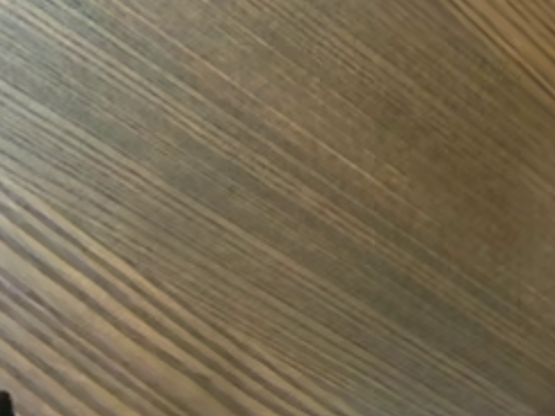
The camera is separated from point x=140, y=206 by 22.5cm.
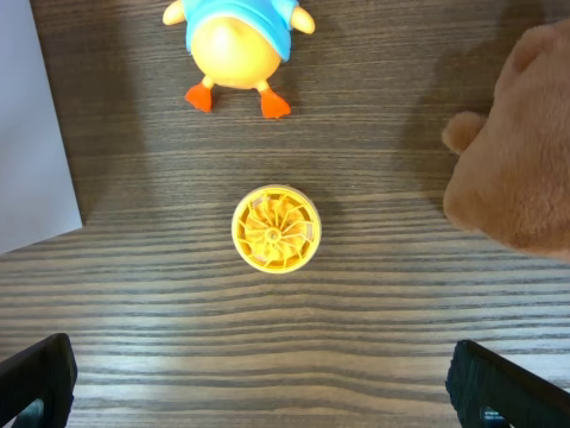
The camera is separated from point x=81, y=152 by 24.6cm.
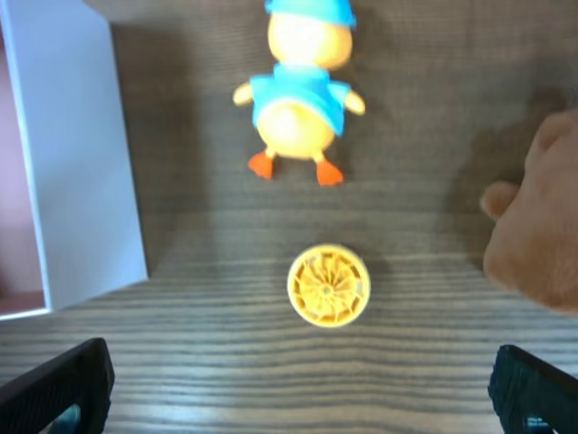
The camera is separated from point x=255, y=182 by 27.1cm.
